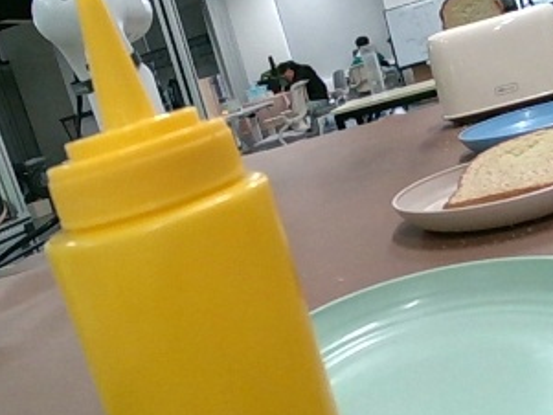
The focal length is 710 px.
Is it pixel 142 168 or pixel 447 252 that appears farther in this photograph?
pixel 447 252

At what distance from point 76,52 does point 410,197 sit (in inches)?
25.91

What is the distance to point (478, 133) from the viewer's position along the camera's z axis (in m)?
0.92

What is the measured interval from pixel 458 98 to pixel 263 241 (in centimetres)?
112.0

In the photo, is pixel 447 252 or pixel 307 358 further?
pixel 447 252

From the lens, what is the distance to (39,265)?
3.278 ft

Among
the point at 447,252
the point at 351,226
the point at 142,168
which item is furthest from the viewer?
the point at 351,226

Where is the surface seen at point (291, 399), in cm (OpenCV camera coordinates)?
(0.3, 3.8, 14.1)

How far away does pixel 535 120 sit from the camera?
93.1 cm

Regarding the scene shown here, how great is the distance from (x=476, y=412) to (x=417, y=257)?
0.26m

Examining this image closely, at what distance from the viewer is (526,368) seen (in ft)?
1.00

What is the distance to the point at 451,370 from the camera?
32.6 cm

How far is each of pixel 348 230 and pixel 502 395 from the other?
405 millimetres

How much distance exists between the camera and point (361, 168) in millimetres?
1052

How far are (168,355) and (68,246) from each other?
0.03 metres

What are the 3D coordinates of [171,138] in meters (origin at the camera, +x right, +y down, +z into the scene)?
(-0.019, -0.013, 0.135)

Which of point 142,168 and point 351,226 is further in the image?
point 351,226

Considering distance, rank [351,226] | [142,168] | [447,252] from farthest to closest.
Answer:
1. [351,226]
2. [447,252]
3. [142,168]

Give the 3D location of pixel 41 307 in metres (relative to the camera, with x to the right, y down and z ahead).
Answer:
(-0.237, 0.101, 0.745)

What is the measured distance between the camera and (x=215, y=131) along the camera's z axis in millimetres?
143

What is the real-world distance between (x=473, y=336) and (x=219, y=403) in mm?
245

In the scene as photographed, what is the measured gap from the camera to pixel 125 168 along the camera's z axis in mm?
130

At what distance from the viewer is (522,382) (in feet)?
0.96
